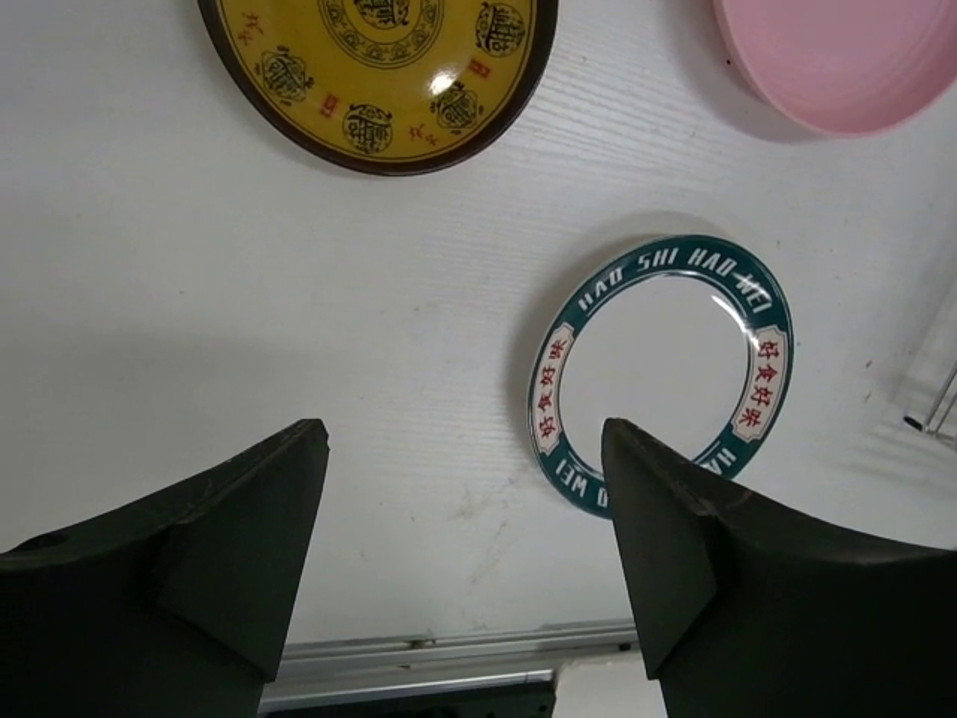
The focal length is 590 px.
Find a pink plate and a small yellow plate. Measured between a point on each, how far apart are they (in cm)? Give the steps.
Pink plate: at (848, 68), depth ≈ 33.0 cm
Small yellow plate: at (383, 86), depth ≈ 26.0 cm
Difference across the image ≈ 25.7 cm
Depth difference = 33.0 − 26.0 = 7.0 cm
Straight-line distance = √(difference across the image² + depth difference²) = √(25.7² + 7.0²) = 26.6 cm
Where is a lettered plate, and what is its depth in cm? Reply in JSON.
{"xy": [673, 343], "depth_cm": 35.0}
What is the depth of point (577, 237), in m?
0.315
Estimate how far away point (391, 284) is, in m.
0.293
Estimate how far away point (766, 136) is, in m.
0.330
